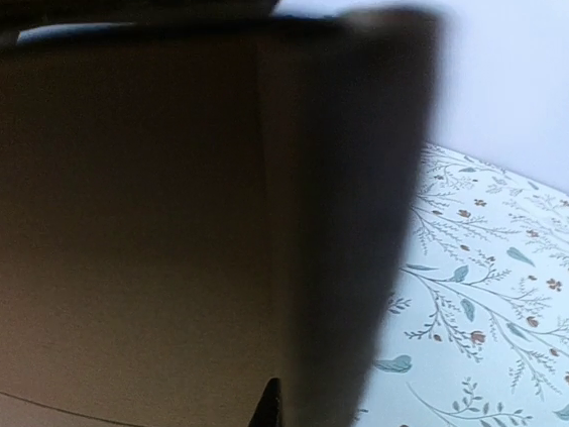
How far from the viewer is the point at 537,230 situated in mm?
300

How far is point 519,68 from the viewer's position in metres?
0.365

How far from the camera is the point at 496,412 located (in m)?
0.149

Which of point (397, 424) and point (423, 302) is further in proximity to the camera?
point (423, 302)

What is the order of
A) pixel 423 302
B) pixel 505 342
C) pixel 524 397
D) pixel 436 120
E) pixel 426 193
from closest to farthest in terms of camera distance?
pixel 524 397 < pixel 505 342 < pixel 423 302 < pixel 426 193 < pixel 436 120

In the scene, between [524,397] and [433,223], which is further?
[433,223]

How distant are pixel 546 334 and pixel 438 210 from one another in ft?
0.580

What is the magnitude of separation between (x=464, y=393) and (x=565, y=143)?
392 mm

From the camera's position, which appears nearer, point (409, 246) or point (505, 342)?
point (505, 342)

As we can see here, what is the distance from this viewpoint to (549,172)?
386 mm

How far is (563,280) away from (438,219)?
0.141 m

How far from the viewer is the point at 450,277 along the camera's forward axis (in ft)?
0.826

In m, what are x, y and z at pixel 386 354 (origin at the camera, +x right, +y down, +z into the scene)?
(0.063, 0.087, 0.195)

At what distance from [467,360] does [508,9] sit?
1.455 ft

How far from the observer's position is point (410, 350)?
196 mm

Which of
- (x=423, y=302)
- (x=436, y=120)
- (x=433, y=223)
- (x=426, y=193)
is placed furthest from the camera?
(x=436, y=120)

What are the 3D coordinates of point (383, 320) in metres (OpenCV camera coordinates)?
(0.067, 0.072, 0.218)

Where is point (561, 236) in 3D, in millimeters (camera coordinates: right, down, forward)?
(299, 25, 288)

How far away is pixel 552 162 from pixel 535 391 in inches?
14.28

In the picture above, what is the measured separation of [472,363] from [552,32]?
422mm

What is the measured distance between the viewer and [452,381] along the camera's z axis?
172 mm

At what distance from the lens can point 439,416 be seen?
0.154 metres

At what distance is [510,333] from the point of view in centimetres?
19.6
